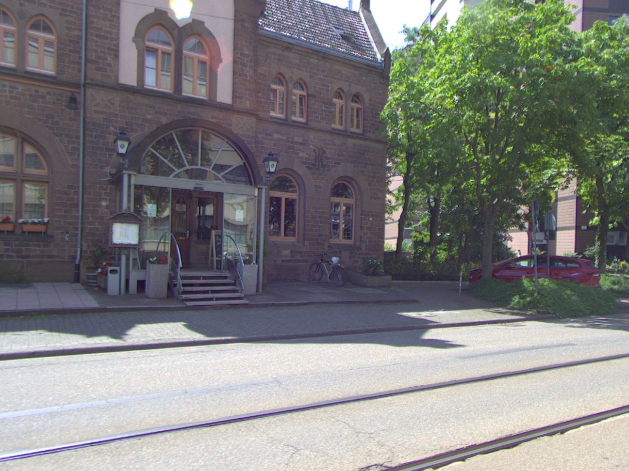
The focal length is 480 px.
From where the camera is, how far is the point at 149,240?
13678mm

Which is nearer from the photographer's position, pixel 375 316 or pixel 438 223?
pixel 375 316

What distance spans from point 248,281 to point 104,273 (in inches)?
139

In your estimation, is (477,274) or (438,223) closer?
(477,274)

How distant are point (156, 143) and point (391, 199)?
2125 cm

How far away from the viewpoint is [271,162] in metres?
13.2

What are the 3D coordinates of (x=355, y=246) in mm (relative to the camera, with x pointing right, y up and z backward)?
(1539, -416, -18164)

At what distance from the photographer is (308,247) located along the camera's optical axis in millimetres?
17008

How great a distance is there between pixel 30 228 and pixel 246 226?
605cm

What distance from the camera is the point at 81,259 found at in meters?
12.4

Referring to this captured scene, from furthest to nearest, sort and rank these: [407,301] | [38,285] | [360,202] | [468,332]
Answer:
[360,202] → [407,301] → [38,285] → [468,332]

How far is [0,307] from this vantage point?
8.60 metres

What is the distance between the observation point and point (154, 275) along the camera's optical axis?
11.0 m

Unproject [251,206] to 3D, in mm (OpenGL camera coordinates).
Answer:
(-2091, 926, -15716)

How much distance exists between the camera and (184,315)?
31.5 ft

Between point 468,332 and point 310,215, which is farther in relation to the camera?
point 310,215

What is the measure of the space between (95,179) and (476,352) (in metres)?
10.5

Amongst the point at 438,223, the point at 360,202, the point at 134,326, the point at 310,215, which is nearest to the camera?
the point at 134,326

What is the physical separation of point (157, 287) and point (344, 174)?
9.05 metres

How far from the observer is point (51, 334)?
753 centimetres

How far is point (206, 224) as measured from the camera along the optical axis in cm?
1492

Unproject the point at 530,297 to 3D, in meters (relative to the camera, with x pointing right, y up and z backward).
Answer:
(6.30, -1.75, -14.16)

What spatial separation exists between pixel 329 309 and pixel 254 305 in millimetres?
1794
